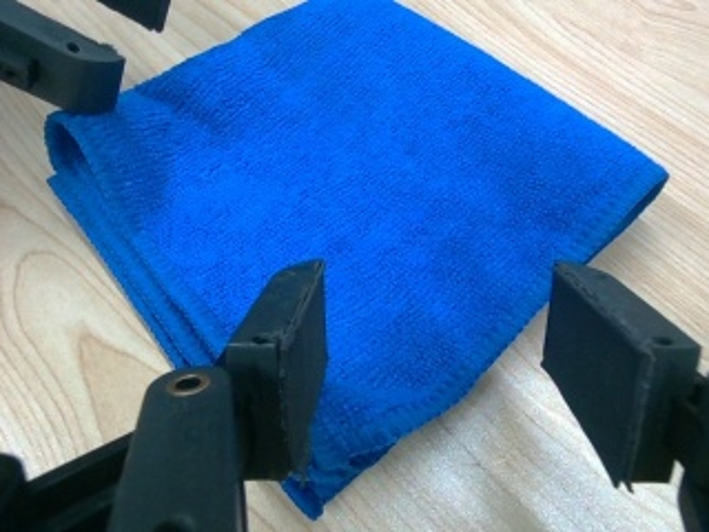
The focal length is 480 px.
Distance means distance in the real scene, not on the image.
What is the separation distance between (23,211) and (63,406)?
0.265ft

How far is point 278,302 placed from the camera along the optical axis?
0.08 m

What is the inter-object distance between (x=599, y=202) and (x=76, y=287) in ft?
0.54

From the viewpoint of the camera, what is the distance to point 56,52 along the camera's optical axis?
0.14 metres

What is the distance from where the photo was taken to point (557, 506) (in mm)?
116

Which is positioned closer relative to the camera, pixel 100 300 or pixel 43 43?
pixel 43 43

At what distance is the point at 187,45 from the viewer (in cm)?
22.8

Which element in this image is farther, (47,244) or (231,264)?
(47,244)

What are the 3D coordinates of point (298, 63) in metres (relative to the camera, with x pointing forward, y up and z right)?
(0.180, 0.075, -0.020)

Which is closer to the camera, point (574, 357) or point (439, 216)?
point (574, 357)

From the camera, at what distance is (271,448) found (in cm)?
7.1

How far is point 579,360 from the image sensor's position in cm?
8.2

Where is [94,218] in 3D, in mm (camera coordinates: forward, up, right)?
(166, 16, -85)

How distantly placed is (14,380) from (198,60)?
12.0 centimetres

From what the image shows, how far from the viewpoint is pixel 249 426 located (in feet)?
0.23

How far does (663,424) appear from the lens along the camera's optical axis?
67mm

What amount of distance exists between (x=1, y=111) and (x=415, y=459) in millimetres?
219

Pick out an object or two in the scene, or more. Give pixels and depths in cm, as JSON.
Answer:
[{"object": "cloth", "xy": [371, 142], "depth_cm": 16.3}]
